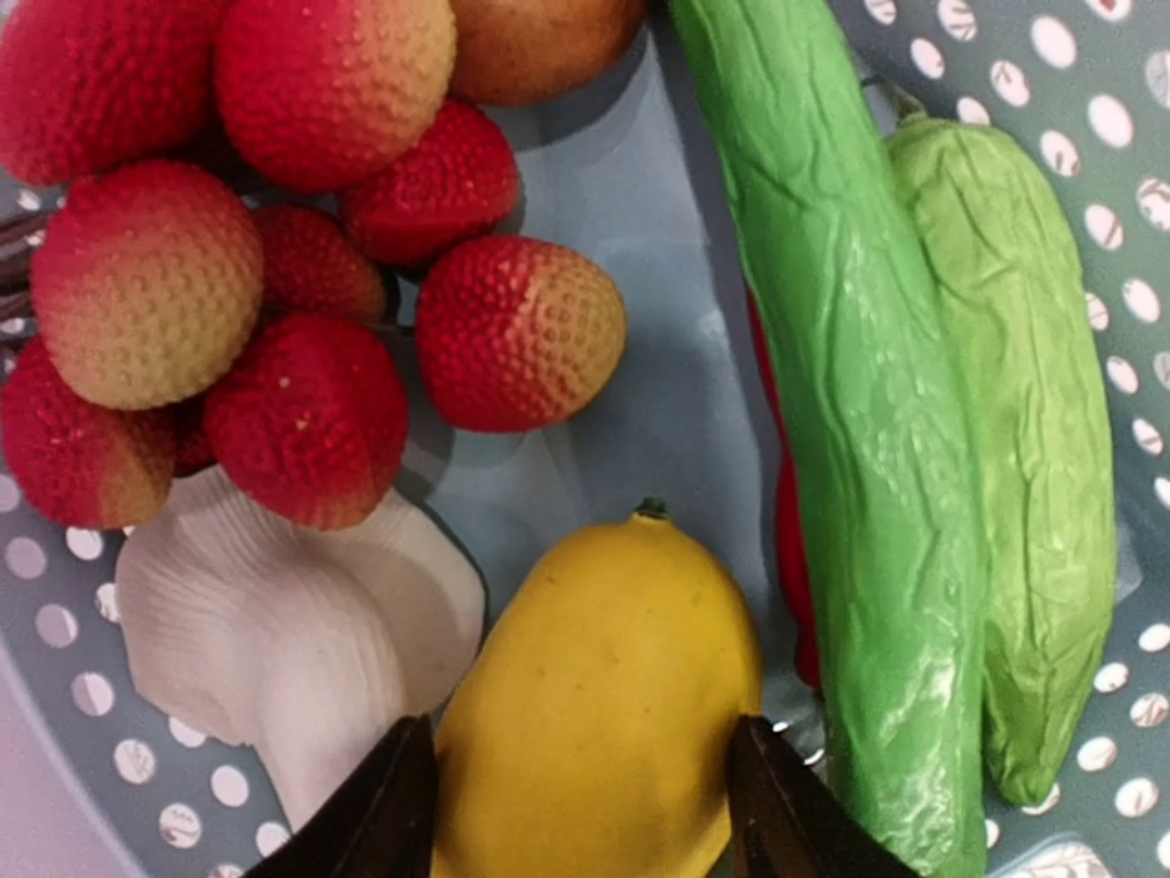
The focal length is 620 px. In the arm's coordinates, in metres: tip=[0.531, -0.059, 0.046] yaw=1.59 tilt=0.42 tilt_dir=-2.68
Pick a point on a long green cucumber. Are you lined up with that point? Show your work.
Long green cucumber: pixel (830, 251)
Spot straight below the gripper: (581, 746)
Error right in the image ≈ 0.035 m
Error up in the image ≈ 0.076 m
Image right, in the arm's axes = (cos(yaw), sin(yaw)) = (cos(1.59), sin(1.59)) = (-0.019, 1.000)
Image up, in the arm's axes = (-sin(yaw), cos(yaw)) = (-1.000, -0.019)
Move = error right · image right + error up · image up = 0.035 · (-0.019, 1.000) + 0.076 · (-1.000, -0.019) = (-0.077, 0.034) m
Target = tip + move = (0.531, -0.059) + (-0.077, 0.034) = (0.454, -0.025) m
Distance to move = √((-0.077)² + 0.034²) = 0.084 m
Lined up (within 0.02 m)? 0.084 ≥ 0.02, so no
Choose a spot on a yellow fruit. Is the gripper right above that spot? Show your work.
Yellow fruit: pixel (582, 739)
Spot straight below the gripper: (581, 746)
Error right in the image ≈ 0.002 m
Error up in the image ≈ 0.009 m
Image right, in the arm's axes = (cos(yaw), sin(yaw)) = (cos(1.59), sin(1.59)) = (-0.019, 1.000)
Image up, in the arm's axes = (-sin(yaw), cos(yaw)) = (-1.000, -0.019)
Move = error right · image right + error up · image up = 0.002 · (-0.019, 1.000) + 0.009 · (-1.000, -0.019) = (-0.009, 0.002) m
Target = tip + move = (0.531, -0.059) + (-0.009, 0.002) = (0.522, -0.057) m
Distance to move = √((-0.009)² + 0.002²) = 0.009 m
Lined up (within 0.02 m)? 0.009 < 0.02, so yes
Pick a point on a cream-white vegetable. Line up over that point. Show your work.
Cream-white vegetable: pixel (286, 639)
Spot straight below the gripper: (581, 746)
Error right in the image ≈ -0.048 m
Error up in the image ≈ 0.018 m
Image right, in the arm's axes = (cos(yaw), sin(yaw)) = (cos(1.59), sin(1.59)) = (-0.019, 1.000)
Image up, in the arm's axes = (-sin(yaw), cos(yaw)) = (-1.000, -0.019)
Move = error right · image right + error up · image up = -0.048 · (-0.019, 1.000) + 0.018 · (-1.000, -0.019) = (-0.017, -0.048) m
Target = tip + move = (0.531, -0.059) + (-0.017, -0.048) = (0.514, -0.107) m
Distance to move = √((-0.017)² + (-0.048)²) = 0.051 m
Lined up before moving (within 0.02 m)? 0.051 ≥ 0.02, so no
